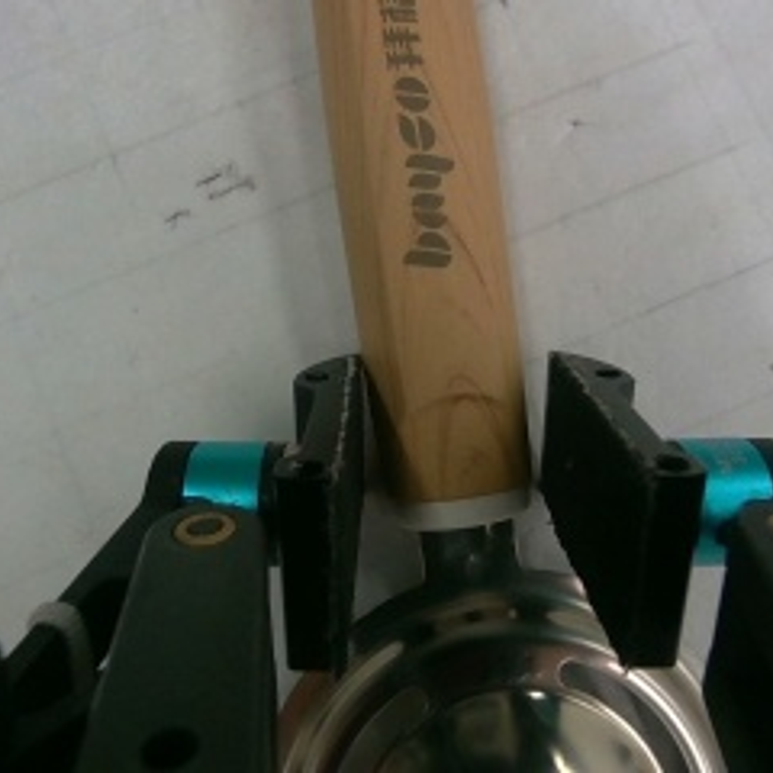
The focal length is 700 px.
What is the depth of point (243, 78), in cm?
11.5
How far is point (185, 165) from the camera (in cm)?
11.4
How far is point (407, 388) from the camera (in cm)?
8.7
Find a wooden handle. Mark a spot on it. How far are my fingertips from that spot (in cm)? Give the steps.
Where the fingertips would meet: at (437, 426), depth ≈ 11.2 cm
Wooden handle: at (410, 111), depth ≈ 8.6 cm
Ahead = object depth - fingertip depth = 8.6 - 11.2 = -2.6 cm
Right of the fingertips ≈ -0.5 cm
Down from the fingertips ≈ -4.1 cm
Distance = √(ahead² + right² + down²) = √((-2.6)² + (-0.5)² + (-4.1)²) = 4.9 cm
